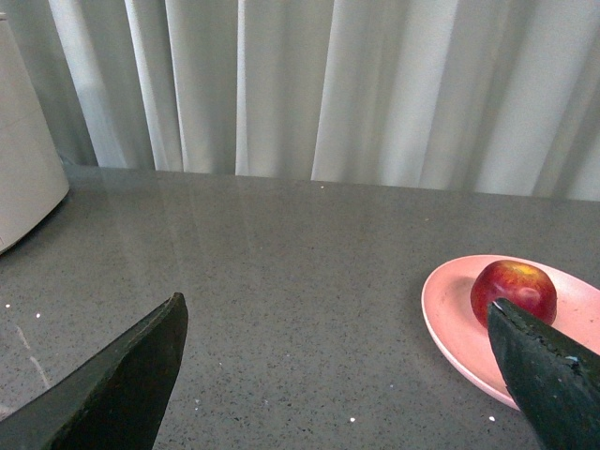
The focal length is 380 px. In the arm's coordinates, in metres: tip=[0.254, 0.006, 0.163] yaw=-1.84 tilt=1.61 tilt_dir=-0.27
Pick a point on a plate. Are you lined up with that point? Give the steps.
Plate: pixel (461, 337)
Where the gripper would land if lowered straight down: below the picture
Gap right in the picture ~ 0.171 m
Gap up in the picture ~ 0.217 m
Picture right, in the arm's axes = (cos(yaw), sin(yaw)) = (cos(-1.84), sin(-1.84)) = (-0.266, -0.964)
Picture up, in the arm's axes = (-sin(yaw), cos(yaw)) = (0.964, -0.266)
Move = gap right * picture right + gap up * picture up = 0.171 * (-0.266, -0.964) + 0.217 * (0.964, -0.266) = (0.164, -0.223) m
Goal = tip + move = (0.254, 0.006) + (0.164, -0.223) = (0.418, -0.217) m
Length of the move = sqrt(0.164**2 + (-0.223)**2) = 0.277 m
Lined up (within 0.02 m)? 0.277 >= 0.02, so no
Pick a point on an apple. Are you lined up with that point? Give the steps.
Apple: pixel (517, 281)
Where the gripper would land if lowered straight down: below the picture
Gap right in the picture ~ 0.219 m
Gap up in the picture ~ 0.229 m
Picture right, in the arm's axes = (cos(yaw), sin(yaw)) = (cos(-1.84), sin(-1.84)) = (-0.266, -0.964)
Picture up, in the arm's axes = (-sin(yaw), cos(yaw)) = (0.964, -0.266)
Move = gap right * picture right + gap up * picture up = 0.219 * (-0.266, -0.964) + 0.229 * (0.964, -0.266) = (0.163, -0.272) m
Goal = tip + move = (0.254, 0.006) + (0.163, -0.272) = (0.417, -0.266) m
Length of the move = sqrt(0.163**2 + (-0.272)**2) = 0.317 m
Lined up (within 0.02 m)? 0.317 >= 0.02, so no
